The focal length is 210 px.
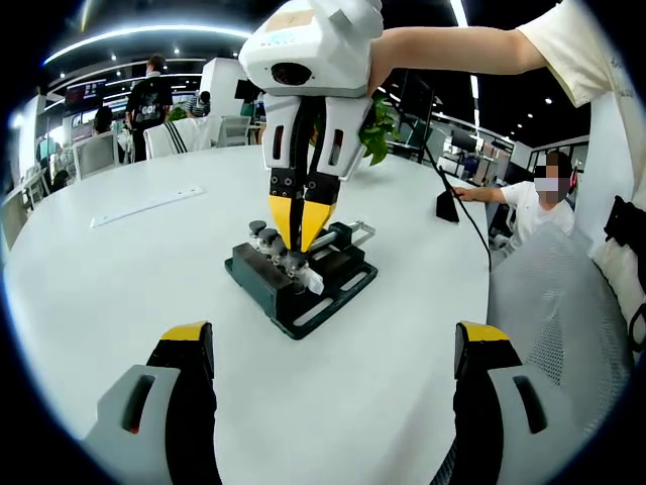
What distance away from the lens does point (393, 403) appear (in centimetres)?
13.4

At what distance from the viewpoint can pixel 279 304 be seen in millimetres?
188

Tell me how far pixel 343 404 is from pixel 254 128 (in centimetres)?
386.2

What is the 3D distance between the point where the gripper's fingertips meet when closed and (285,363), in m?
0.08

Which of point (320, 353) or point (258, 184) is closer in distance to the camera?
point (320, 353)

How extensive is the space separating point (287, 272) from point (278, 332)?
6.1cm

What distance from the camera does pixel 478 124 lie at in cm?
422.7

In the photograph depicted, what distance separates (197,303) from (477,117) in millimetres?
6574

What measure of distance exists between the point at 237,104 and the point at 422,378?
5.58 metres

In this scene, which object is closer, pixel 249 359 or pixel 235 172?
pixel 249 359

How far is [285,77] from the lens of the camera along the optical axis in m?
0.10

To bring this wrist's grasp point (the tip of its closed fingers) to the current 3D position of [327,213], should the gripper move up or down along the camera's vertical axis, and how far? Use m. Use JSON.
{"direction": "up", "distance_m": 0.075}

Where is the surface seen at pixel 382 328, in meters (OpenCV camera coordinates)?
(0.056, 0.100, 0.209)

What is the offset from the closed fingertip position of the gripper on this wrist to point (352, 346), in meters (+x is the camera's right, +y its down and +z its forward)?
(0.018, 0.048, 0.071)

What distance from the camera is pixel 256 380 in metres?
0.14

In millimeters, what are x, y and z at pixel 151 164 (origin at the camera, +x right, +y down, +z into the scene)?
(-763, -304, 643)

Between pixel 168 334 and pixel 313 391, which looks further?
pixel 313 391

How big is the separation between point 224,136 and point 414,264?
1.22 m

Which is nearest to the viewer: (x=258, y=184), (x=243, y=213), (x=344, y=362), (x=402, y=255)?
(x=344, y=362)

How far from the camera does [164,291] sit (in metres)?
0.19

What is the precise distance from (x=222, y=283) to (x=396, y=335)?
0.20m

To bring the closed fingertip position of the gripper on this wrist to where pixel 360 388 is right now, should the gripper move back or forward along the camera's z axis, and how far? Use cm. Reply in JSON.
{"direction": "forward", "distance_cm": 3.1}

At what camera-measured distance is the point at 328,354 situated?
6.91 inches

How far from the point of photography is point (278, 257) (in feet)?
0.68

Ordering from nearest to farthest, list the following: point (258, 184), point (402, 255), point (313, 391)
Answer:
point (313, 391) < point (402, 255) < point (258, 184)

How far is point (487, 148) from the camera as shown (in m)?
4.20

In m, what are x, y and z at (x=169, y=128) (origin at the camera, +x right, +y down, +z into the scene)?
(-0.807, -0.533, 0.748)
